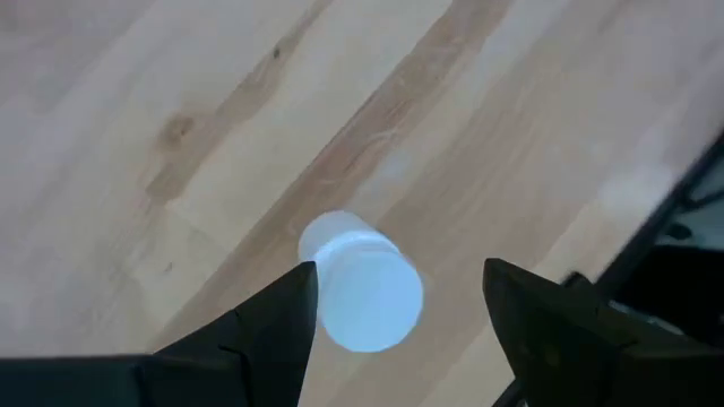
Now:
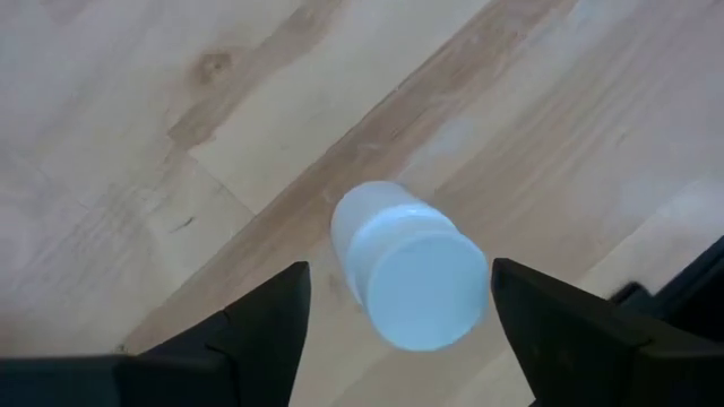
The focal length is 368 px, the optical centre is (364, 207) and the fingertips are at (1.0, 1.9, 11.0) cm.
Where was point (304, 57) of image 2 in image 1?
[259, 114]
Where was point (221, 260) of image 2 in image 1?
[202, 296]
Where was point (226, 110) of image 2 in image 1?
[195, 165]
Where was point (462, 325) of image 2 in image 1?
[402, 327]
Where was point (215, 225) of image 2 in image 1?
[194, 266]
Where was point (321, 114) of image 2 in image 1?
[278, 160]
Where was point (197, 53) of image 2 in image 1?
[165, 121]
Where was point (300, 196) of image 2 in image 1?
[267, 231]
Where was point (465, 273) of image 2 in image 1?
[403, 284]
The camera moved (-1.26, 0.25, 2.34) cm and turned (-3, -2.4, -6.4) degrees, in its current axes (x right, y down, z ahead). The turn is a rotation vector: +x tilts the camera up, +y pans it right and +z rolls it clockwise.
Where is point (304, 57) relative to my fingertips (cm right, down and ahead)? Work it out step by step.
In image 1: (259, 114)
Lens distortion: small
With the camera's turn undone = (259, 114) rotated by (3, 2.4, 6.4) degrees = (286, 84)
Parallax in y = 84 − 57 = 27 px
Pixels from centre = 84 − 207 = -123 px
Depth = (focal length × move down − pixels from centre × move ahead) ÷ parallax = (368 × 0.25 − (-123) × 2.34) ÷ 27 = (92 − (-287.82)) ÷ 27 = 379.82 ÷ 27 = 14.1 cm
Right of the camera = (x − centre x) × depth ÷ focal length = (304 − 364) × 14.1 ÷ 368 = -2.3 cm
Down from the camera = (y − centre y) × depth ÷ focal length = (57 − 207) × 14.1 ÷ 368 = -5.7 cm
From the fingertips = (right, down, depth) − fingertips = (-2.3, -5.7, 14.1) − (1.0, 1.9, 11.0) = (-3.3, -7.6, 3.1) cm
If I closed now, would that point be between the fingertips? no
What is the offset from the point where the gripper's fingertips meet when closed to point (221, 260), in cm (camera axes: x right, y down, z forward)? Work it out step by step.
In image 1: (202, 296)
Lens distortion: small
With the camera's turn undone = (202, 296) rotated by (3, 2.4, 6.4) degrees = (214, 257)
Parallax in x = 214 − 221 = -7 px, too small to triangulate
Estimated depth ≈ 15.1 cm
Right of the camera = (x − centre x) × depth ÷ focal length = (221 − 364) × 15.1 ÷ 368 = -5.9 cm
Down from the camera = (y − centre y) × depth ÷ focal length = (260 − 207) × 15.1 ÷ 368 = 2.2 cm
From the fingertips = (right, down, depth) − fingertips = (-5.9, 2.2, 15.1) − (1.0, 1.9, 11.0) = (-6.9, 0.3, 4.1) cm
If I closed now, would that point be between the fingertips? no
